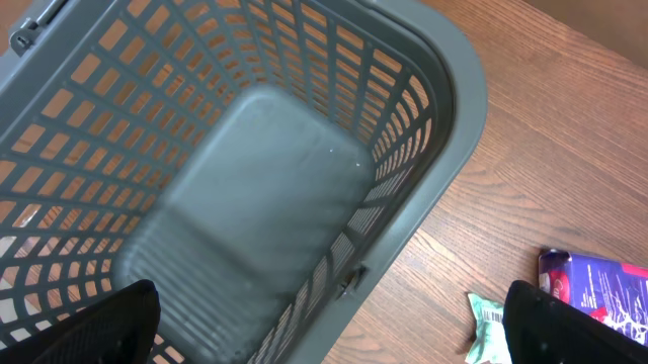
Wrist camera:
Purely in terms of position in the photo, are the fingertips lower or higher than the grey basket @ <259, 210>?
Lower.
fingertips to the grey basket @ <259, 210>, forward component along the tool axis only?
Approximately 323 millimetres.
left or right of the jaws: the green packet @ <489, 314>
Right.
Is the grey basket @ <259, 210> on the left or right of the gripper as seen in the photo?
Left.
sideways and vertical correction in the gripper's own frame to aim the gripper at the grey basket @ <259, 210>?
Left: 92 millimetres; down: 164 millimetres.
